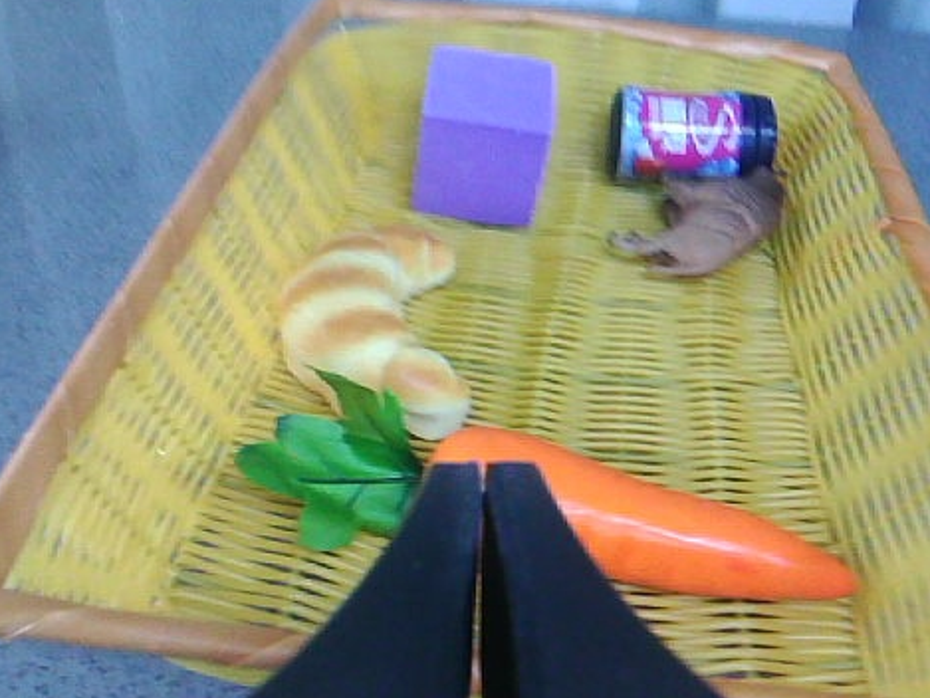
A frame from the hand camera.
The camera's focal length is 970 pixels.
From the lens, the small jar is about 0.48 metres away.
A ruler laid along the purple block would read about 0.08 metres.
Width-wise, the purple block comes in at 0.06 metres.
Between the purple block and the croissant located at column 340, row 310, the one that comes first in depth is the croissant.
